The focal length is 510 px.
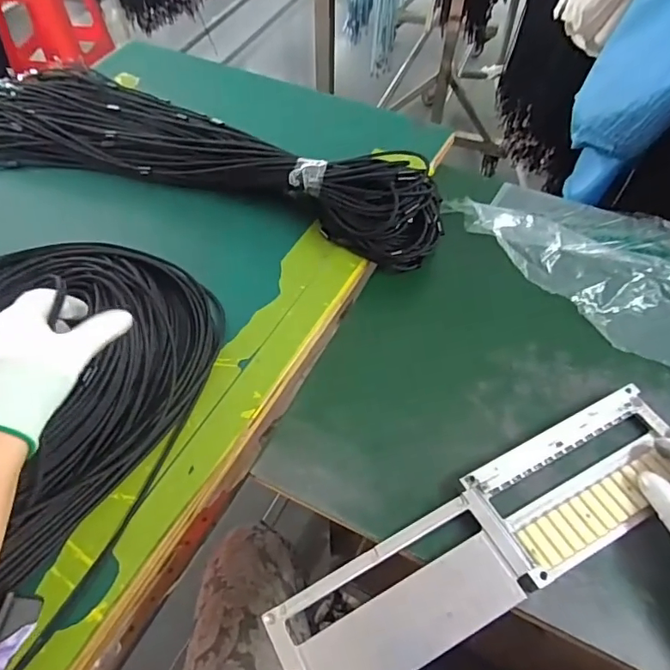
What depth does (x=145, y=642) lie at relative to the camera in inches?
38.36

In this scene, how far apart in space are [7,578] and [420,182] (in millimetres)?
523

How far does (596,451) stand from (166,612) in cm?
91.9

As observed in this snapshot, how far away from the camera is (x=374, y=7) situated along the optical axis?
4.936ft

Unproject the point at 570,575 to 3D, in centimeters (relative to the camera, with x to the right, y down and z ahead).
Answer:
(18.7, 19.2, 40.6)

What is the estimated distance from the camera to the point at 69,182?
2.142 feet

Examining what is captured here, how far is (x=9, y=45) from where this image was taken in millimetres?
2083

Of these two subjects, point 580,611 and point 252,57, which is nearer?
point 580,611

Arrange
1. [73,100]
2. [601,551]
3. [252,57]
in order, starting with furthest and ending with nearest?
[252,57] > [73,100] > [601,551]

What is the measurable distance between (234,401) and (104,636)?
8.39 inches

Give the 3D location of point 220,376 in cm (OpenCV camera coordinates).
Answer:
(-11.3, 4.2, 49.5)

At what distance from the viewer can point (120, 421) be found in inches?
17.05

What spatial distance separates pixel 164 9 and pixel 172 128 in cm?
181.2

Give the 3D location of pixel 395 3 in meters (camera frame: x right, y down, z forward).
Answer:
(0.166, -0.925, 1.491)

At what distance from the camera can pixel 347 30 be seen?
155.0 centimetres

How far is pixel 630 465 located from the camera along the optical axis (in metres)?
0.45

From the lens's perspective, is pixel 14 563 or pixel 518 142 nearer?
pixel 14 563

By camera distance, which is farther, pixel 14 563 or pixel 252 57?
pixel 252 57

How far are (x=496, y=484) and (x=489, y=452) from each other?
3.0 cm

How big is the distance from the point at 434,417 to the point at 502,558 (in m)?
0.14

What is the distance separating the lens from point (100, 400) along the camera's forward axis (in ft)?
1.38

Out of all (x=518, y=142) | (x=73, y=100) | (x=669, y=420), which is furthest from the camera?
(x=518, y=142)

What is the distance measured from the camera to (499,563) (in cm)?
39.9
